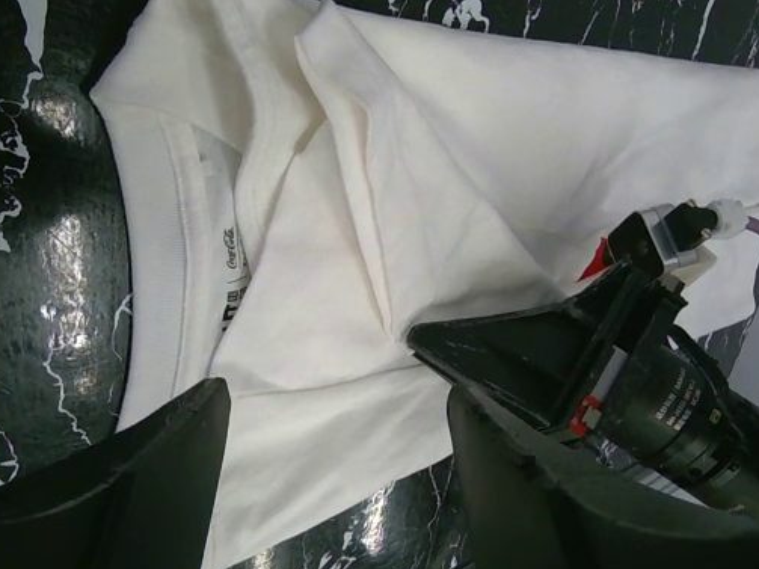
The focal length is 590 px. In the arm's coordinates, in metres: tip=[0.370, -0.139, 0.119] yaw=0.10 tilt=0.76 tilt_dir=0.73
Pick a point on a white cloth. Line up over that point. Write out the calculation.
White cloth: pixel (435, 171)
Going straight down, the gripper lands at: (173, 271)
Offset right in the picture ≈ 0.117 m
Offset up in the picture ≈ 0.026 m
Picture right, in the arm's axes = (cos(yaw), sin(yaw)) = (cos(0.10), sin(0.10)) = (0.995, 0.100)
Picture up, in the arm's axes = (-sin(yaw), cos(yaw)) = (-0.100, 0.995)
Move = offset right × picture right + offset up × picture up = 0.117 × (0.995, 0.100) + 0.026 × (-0.100, 0.995) = (0.114, 0.038) m
Goal = tip + move = (0.370, -0.139) + (0.114, 0.038) = (0.484, -0.101) m
Distance to move = √(0.114² + 0.038²) = 0.120 m
Lined up already (within 0.02 m)? 0.120 ≥ 0.02, so no
